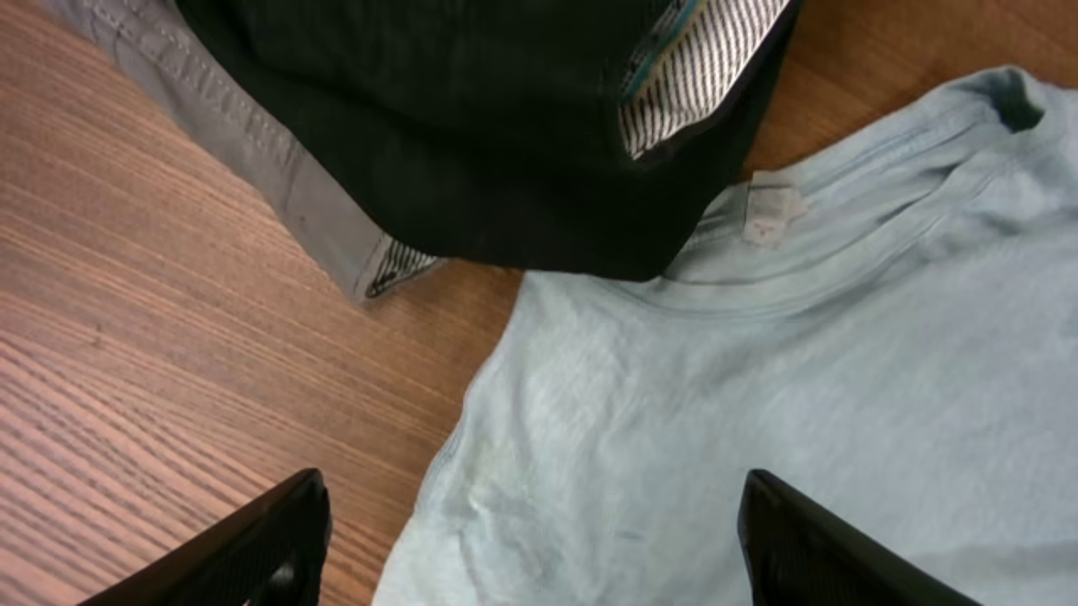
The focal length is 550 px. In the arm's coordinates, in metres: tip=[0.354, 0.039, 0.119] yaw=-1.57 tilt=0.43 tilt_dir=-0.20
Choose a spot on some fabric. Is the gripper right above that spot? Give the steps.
Fabric: at (848, 361)
Where the gripper would land: (507, 373)
Error right in the image ≈ 0.152 m
Error up in the image ≈ 0.006 m
Image right, in the arm's axes = (cos(yaw), sin(yaw)) = (cos(-1.57), sin(-1.57)) = (0.001, -1.000)
Image up, in the arm's axes = (-sin(yaw), cos(yaw)) = (1.000, 0.001)
Move = error right · image right + error up · image up = 0.152 · (0.001, -1.000) + 0.006 · (1.000, 0.001) = (0.006, -0.152) m
New position = tip + move = (0.354, 0.039) + (0.006, -0.152) = (0.360, -0.113) m
Length of the move = √(0.006² + (-0.152)²) = 0.152 m
Lined up (within 0.02 m)? 0.152 ≥ 0.02, so no
